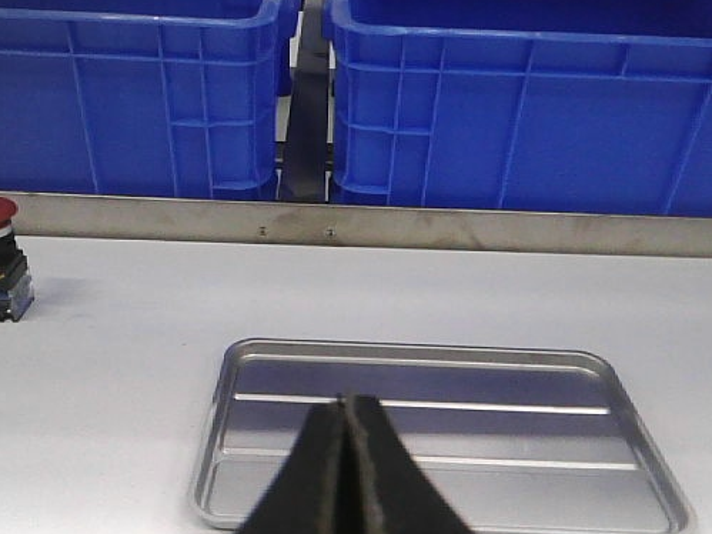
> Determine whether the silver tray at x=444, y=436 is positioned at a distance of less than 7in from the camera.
no
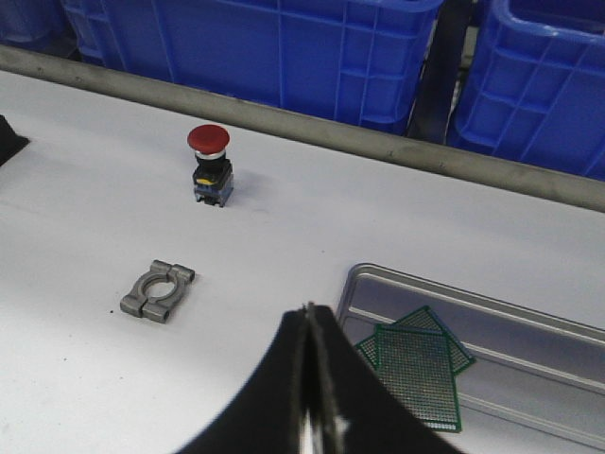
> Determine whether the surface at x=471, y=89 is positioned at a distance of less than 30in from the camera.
yes
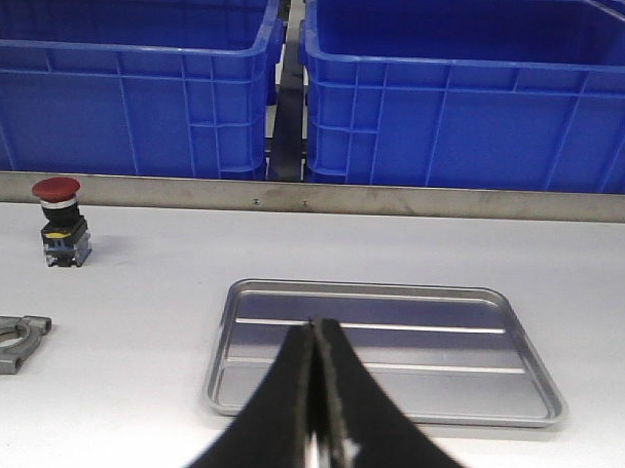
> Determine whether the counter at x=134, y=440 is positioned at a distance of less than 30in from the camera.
yes
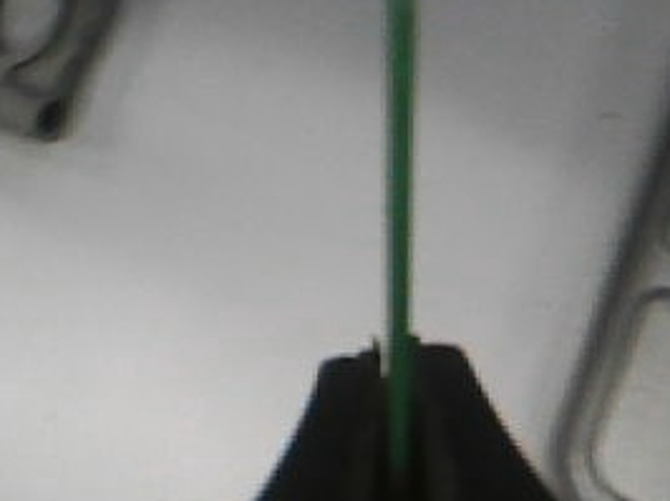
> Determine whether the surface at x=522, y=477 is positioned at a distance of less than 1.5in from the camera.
no
